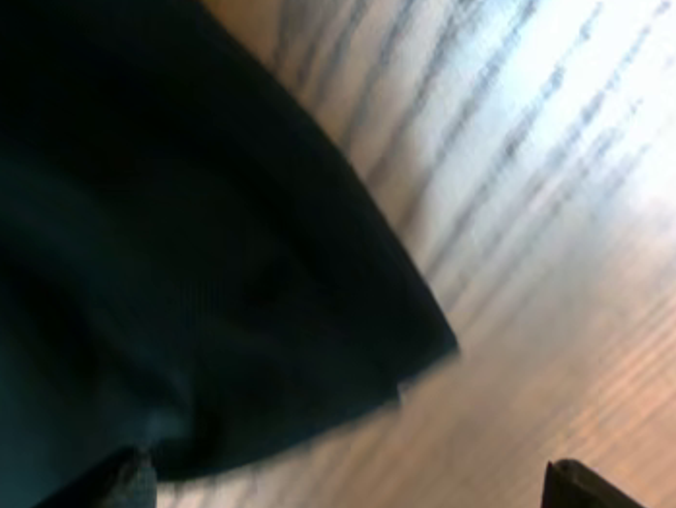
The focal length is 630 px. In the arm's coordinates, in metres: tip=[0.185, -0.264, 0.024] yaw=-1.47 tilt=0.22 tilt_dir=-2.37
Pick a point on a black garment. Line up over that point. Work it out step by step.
Black garment: at (72, 266)
Going straight down, the gripper lands at: (324, 338)
Error right in the image ~ -0.041 m
Error up in the image ~ 0.021 m
Image right, in the arm's axes = (cos(yaw), sin(yaw)) = (cos(-1.47), sin(-1.47)) = (0.101, -0.995)
Image up, in the arm's axes = (-sin(yaw), cos(yaw)) = (0.995, 0.101)
Move = error right * image right + error up * image up = -0.041 * (0.101, -0.995) + 0.021 * (0.995, 0.101) = (0.017, 0.043) m
Goal = tip + move = (0.185, -0.264) + (0.017, 0.043) = (0.202, -0.221) m
Distance to move = sqrt(0.017**2 + 0.043**2) = 0.046 m
Lined up already (within 0.02 m)? 0.046 >= 0.02, so no
